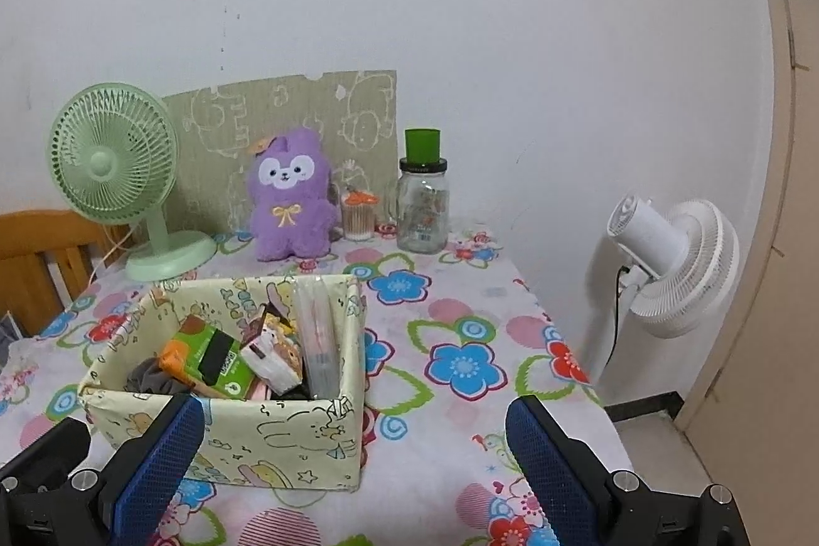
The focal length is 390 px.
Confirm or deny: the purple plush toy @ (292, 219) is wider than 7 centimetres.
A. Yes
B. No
A.
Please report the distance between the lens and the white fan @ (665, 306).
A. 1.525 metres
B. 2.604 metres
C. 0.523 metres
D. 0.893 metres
C.
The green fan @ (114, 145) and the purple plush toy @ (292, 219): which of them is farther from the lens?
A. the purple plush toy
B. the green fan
A.
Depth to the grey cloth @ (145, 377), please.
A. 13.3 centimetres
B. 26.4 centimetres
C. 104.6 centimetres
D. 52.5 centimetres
B.
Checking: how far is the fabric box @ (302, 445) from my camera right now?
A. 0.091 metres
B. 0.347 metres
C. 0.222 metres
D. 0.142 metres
C.
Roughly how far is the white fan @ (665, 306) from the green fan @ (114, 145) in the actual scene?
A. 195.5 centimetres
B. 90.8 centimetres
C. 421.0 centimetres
B.
